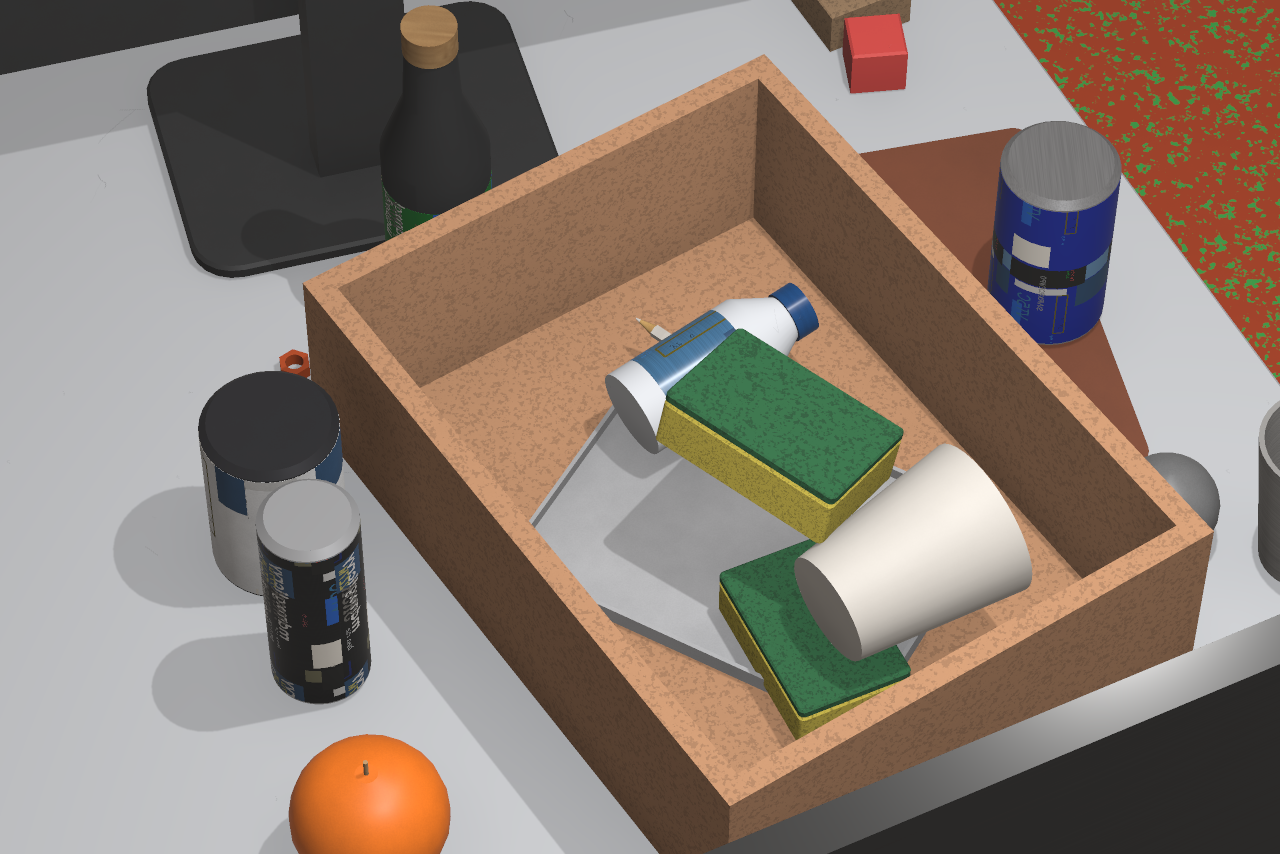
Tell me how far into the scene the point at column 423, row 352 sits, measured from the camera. Approximately 2.41 meters.
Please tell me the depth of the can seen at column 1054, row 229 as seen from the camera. I'd say 2.37 meters.
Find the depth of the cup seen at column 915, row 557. That's 2.23 meters.
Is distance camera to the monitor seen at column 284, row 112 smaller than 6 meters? Yep
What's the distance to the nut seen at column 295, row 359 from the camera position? It's 2.44 meters away.
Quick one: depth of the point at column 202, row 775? It's 2.27 meters away.
